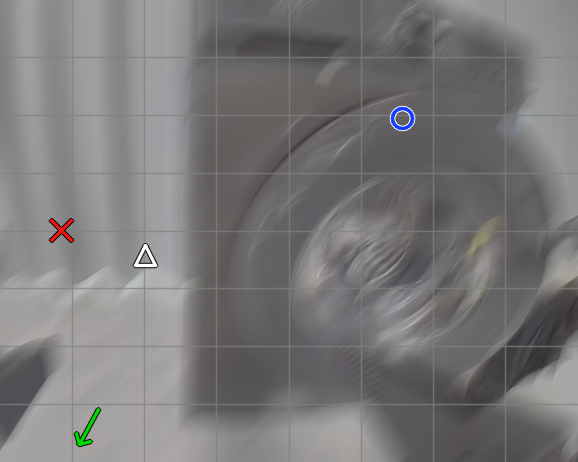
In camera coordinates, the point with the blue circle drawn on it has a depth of 15.9 in.
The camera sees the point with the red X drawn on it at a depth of 31.1 in.
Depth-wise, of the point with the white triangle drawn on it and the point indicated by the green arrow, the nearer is the point indicated by the green arrow.
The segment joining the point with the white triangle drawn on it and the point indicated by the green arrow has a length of 24.8 in.
